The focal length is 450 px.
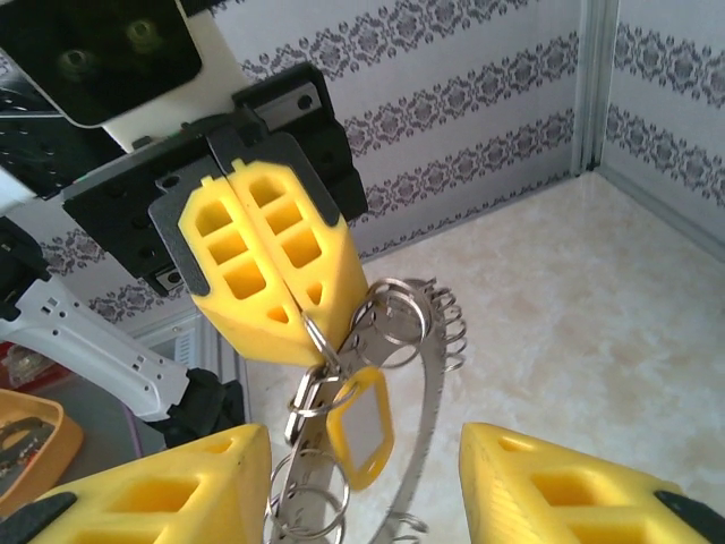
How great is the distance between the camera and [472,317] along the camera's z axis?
67.1 centimetres

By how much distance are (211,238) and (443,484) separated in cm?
47.9

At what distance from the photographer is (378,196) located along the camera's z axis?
822 millimetres

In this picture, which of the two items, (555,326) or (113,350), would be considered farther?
(555,326)

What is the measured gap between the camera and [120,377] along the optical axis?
47.0 cm

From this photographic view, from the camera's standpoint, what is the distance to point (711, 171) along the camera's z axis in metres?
0.632

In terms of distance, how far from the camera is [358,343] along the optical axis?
0.451 ft

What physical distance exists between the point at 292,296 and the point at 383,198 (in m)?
0.717

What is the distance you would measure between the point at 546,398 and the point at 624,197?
41.5cm

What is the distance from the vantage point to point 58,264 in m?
0.737

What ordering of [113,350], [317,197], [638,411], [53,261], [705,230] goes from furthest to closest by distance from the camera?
[53,261]
[705,230]
[638,411]
[113,350]
[317,197]

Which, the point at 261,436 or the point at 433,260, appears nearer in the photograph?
the point at 261,436

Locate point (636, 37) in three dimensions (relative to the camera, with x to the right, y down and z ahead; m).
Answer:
(0.416, -0.364, 0.671)

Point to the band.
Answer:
[426,404]

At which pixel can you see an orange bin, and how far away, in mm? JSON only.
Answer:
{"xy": [28, 438], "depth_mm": 727}

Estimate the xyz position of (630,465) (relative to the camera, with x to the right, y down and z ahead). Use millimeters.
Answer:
(290, 204, 477)

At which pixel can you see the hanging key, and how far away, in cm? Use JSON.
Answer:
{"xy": [363, 448], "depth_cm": 12.4}

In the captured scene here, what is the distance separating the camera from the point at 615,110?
0.771 m

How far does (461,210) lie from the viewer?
89.6 centimetres

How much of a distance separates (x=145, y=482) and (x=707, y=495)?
56.1cm
